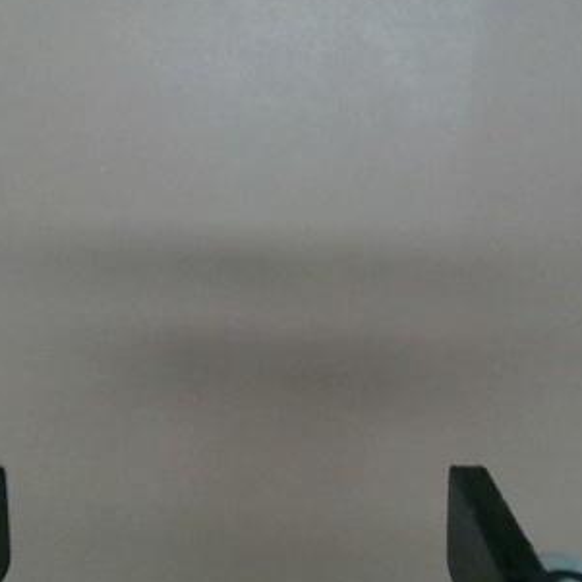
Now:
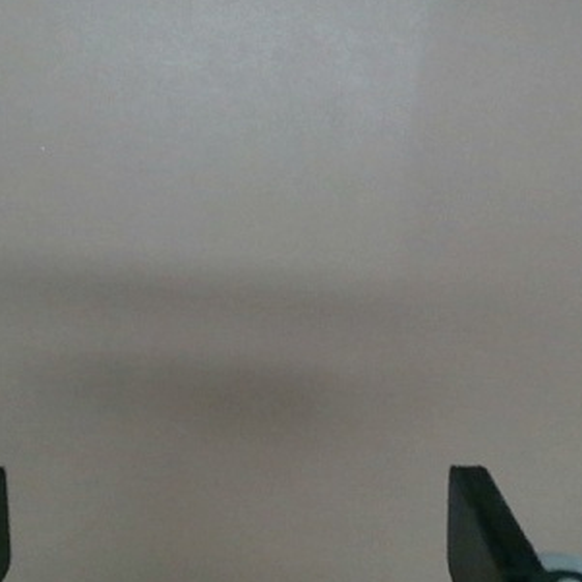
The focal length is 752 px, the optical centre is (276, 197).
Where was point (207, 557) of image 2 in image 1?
[285, 558]
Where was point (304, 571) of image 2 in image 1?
[382, 572]
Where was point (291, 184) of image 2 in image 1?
[347, 189]
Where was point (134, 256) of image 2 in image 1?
[196, 268]
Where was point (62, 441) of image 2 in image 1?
[139, 449]
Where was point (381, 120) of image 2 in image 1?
[437, 118]
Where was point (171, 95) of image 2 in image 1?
[222, 108]
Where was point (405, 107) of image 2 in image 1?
[460, 103]
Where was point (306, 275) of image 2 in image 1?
[368, 279]
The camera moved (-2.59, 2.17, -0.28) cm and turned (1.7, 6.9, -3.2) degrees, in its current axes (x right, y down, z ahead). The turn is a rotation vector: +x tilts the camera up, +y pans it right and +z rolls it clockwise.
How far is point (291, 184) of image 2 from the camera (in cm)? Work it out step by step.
Same point in image 1: (347, 189)
Lens distortion: small
With the camera's turn undone = (347, 189) rotated by (-1.7, -6.9, 3.2) degrees = (256, 213)
Parallax in x = 256 - 291 = -35 px
Pixels from centre = 256 - 276 = -20 px
Depth = (focal length * move right - pixels from centre * move ahead) / parallax = (752 * (-2.59) - (-20) * (-0.28)) / (-35) = (-1947.68 - 5.6) / (-35) = -1953.28 / (-35) = 55.8 cm
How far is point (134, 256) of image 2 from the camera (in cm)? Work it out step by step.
Same point in image 1: (196, 268)
Lens distortion: small
With the camera's turn undone = (196, 268) rotated by (-1.7, -6.9, 3.2) degrees = (98, 285)
Parallax in x = 98 - 134 = -36 px
Pixels from centre = 98 - 276 = -178 px
Depth = (focal length * move right - pixels from centre * move ahead) / parallax = (752 * (-2.59) - (-178) * (-0.28)) / (-36) = (-1947.68 - 49.84) / (-36) = -1997.52 / (-36) = 55.5 cm
